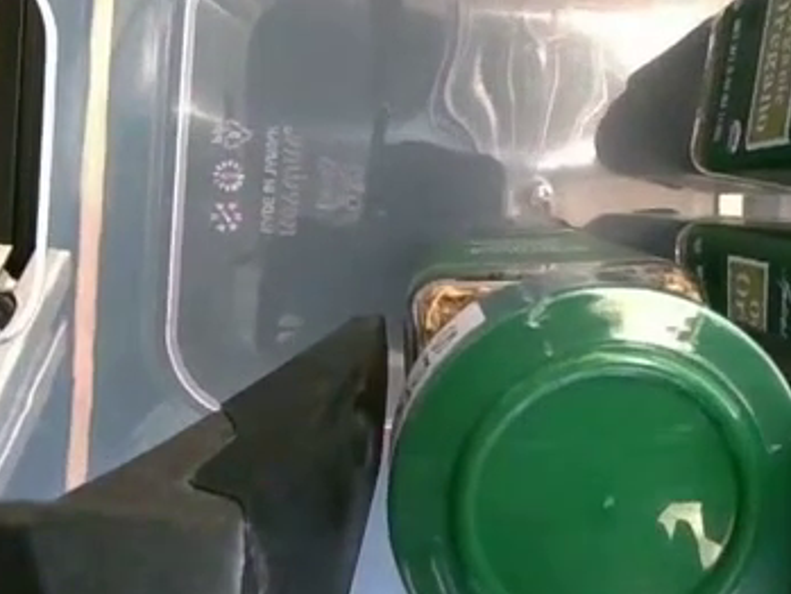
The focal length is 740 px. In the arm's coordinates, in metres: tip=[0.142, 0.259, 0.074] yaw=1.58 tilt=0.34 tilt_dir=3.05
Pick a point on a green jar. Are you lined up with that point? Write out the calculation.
Green jar: pixel (592, 474)
Going straight down, the gripper lands at: (551, 348)
Offset right in the image ~ 0.000 m
Offset up in the image ~ -0.006 m
Image right, in the arm's axes = (cos(yaw), sin(yaw)) = (cos(1.58), sin(1.58)) = (-0.009, 1.000)
Image up, in the arm's axes = (-sin(yaw), cos(yaw)) = (-1.000, -0.009)
Move = offset right * image right + offset up * image up = 0.000 * (-0.009, 1.000) + (-0.006) * (-1.000, -0.009) = (0.006, 0.000) m
Goal = tip + move = (0.142, 0.259) + (0.006, 0.000) = (0.148, 0.259) m
Length of the move = sqrt(0.006**2 + 0.000**2) = 0.006 m
Lined up (within 0.02 m)? 0.006 < 0.02, so yes
